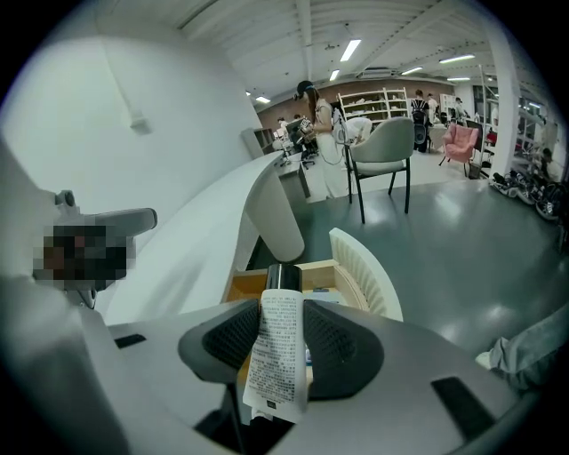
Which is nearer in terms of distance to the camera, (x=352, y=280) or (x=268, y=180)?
(x=352, y=280)

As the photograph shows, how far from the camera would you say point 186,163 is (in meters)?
0.739

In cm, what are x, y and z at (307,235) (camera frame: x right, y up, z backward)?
(23.9, -1.7, -126.5)

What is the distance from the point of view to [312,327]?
79mm

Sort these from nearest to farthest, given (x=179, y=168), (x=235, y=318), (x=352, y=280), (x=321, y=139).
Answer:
(x=235, y=318), (x=352, y=280), (x=179, y=168), (x=321, y=139)

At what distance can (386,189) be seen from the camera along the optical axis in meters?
1.296

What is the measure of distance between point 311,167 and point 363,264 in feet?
12.179

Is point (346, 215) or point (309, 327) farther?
point (346, 215)

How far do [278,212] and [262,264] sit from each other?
1.679 ft

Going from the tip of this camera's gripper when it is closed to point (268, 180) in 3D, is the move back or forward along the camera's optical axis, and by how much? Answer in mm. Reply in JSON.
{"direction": "forward", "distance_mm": 687}

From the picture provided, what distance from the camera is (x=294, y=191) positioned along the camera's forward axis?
166.7 cm

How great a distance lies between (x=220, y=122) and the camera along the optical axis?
3.433ft

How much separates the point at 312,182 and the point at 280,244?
2.037m

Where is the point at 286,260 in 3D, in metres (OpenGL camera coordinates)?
(0.040, -0.230, -1.112)

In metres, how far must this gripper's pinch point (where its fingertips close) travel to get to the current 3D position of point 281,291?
0.014

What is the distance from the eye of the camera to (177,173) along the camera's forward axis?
68.2 centimetres

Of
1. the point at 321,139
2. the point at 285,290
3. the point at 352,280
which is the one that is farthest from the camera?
the point at 321,139

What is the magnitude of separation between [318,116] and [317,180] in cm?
143.8

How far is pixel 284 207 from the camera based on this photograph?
0.944 m

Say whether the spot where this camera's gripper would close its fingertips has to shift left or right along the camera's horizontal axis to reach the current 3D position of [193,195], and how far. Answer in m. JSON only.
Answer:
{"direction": "left", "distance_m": 0.583}

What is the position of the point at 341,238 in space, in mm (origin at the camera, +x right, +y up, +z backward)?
(91, -8, -195)

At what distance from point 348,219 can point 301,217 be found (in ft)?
1.671

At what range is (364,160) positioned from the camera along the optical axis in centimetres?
74.9

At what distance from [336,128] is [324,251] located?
4.516 feet

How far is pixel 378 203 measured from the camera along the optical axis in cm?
120.1

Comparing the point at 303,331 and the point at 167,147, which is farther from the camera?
the point at 167,147

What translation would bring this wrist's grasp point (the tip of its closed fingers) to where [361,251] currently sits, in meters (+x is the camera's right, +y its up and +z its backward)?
(0.114, 0.028, -0.059)
